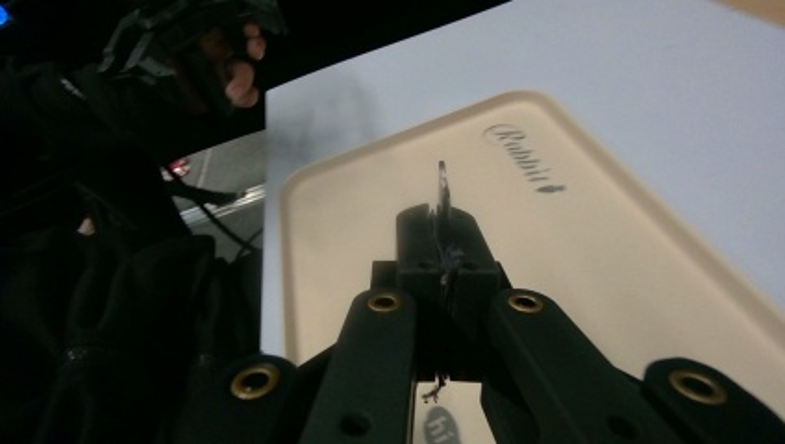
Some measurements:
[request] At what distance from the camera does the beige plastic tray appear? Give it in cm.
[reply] 28.3 cm
